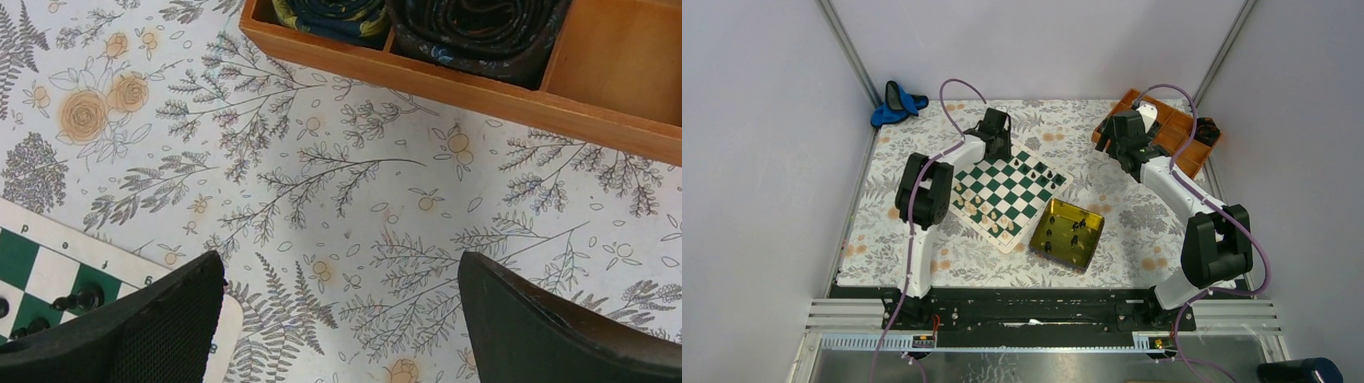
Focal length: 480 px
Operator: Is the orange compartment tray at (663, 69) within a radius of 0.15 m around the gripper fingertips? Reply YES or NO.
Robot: NO
